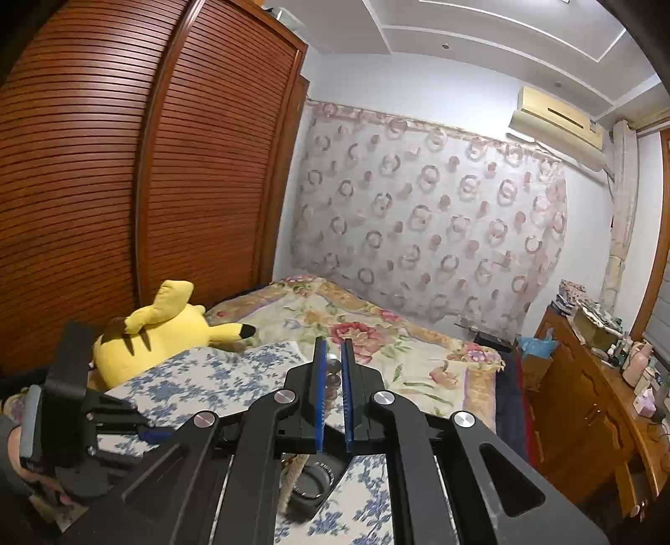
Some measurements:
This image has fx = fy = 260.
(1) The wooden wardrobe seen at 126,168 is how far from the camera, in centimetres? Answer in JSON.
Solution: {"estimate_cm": 57.7}
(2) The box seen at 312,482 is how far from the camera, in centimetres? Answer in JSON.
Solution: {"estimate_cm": 28.3}
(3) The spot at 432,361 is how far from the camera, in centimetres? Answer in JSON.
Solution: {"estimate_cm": 110.0}
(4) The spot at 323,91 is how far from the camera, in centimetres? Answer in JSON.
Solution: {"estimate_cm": 191.0}
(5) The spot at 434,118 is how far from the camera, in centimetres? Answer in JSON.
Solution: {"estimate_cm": 163.1}
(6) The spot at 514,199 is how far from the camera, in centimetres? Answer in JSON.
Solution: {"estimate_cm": 152.1}
